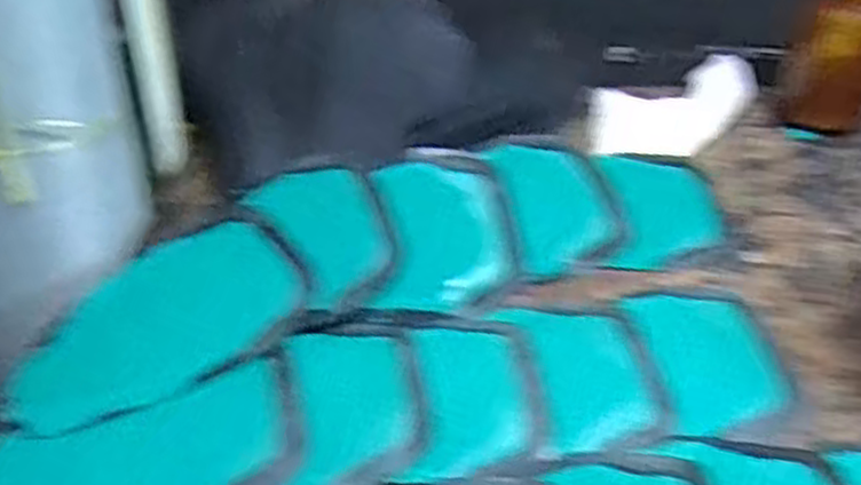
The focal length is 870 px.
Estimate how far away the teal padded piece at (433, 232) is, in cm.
50.1
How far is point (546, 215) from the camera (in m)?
0.518
